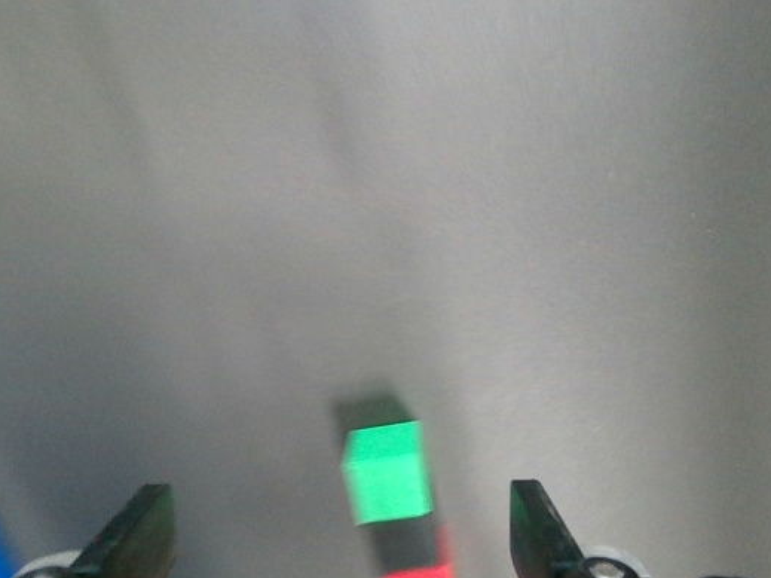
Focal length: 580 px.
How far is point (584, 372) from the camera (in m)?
0.304
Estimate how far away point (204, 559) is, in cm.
34.7
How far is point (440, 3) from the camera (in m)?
0.253
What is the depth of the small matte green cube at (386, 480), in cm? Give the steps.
True size ≈ 4.6 cm
Edges: (378, 427), (392, 518)
Size in the image = √((392 − 378)² + (518 − 427)²) = 92 px
Distance from the camera = focal length × true size ÷ size in the image = 580 × 4.6 ÷ 92 = 29.0 cm
